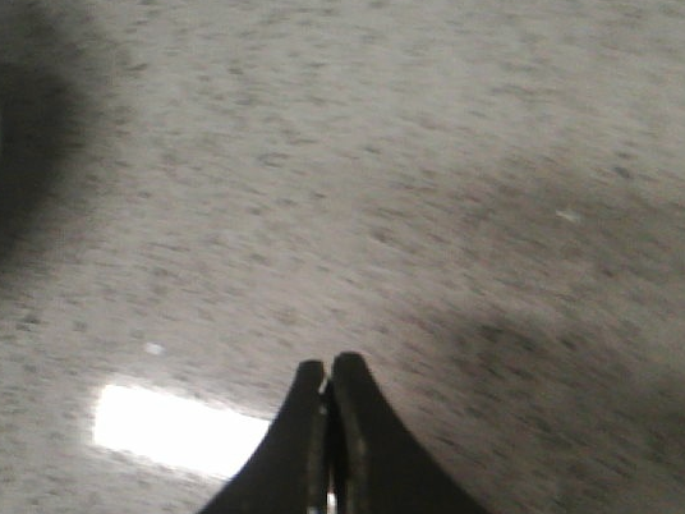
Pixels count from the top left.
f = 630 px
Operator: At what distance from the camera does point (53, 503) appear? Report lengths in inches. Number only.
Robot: 7.9
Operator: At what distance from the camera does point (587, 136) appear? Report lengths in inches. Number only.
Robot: 7.8
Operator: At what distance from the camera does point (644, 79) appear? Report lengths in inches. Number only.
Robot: 7.8
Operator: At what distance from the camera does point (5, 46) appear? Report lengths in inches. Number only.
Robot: 9.0
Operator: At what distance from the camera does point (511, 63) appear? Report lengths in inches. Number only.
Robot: 8.1
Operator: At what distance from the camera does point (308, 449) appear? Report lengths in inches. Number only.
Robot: 3.3
